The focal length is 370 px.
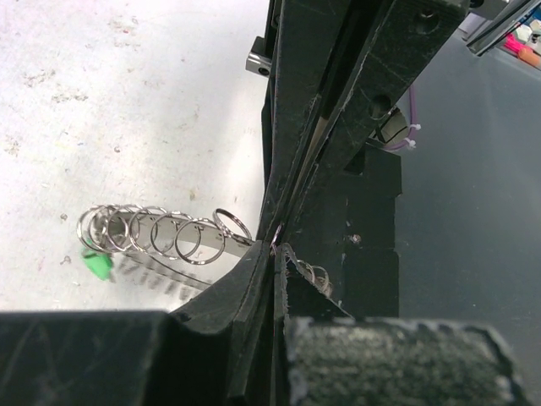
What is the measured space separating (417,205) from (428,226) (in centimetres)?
2.8

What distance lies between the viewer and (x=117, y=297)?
299mm

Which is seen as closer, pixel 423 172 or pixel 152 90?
pixel 152 90

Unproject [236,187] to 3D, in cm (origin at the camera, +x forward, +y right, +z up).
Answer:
(37.5, -3.4, 1.6)

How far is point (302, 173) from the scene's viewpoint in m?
0.151

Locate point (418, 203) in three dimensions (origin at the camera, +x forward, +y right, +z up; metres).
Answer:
(0.451, 0.187, -0.001)

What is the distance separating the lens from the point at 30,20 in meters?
0.373

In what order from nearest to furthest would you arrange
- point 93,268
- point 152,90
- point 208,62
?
point 93,268
point 152,90
point 208,62

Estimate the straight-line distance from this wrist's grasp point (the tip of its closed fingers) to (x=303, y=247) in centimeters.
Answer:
22.6

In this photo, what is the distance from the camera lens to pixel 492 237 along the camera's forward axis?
47.2cm

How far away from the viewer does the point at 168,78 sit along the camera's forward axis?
0.401 meters

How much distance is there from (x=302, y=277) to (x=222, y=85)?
0.361 meters

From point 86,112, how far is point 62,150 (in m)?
0.045

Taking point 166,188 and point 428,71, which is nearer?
point 166,188

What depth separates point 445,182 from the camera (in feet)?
1.581

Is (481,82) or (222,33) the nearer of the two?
(222,33)

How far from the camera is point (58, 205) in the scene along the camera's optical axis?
0.312m

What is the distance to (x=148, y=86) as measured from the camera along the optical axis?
38.8cm

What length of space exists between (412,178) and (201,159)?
267 mm

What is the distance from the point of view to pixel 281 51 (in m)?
0.130

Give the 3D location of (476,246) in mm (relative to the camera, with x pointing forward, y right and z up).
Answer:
(454, 264, -56)

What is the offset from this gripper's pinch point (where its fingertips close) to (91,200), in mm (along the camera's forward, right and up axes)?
(174, -156, 21)

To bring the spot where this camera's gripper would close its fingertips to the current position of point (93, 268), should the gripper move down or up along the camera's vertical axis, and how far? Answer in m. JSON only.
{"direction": "down", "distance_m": 0.035}

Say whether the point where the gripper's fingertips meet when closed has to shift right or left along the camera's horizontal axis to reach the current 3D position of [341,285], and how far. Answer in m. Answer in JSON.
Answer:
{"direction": "right", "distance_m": 0.072}

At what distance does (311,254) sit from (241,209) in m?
0.085

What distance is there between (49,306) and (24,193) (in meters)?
0.097

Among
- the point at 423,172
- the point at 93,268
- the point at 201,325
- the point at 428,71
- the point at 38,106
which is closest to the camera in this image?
the point at 201,325
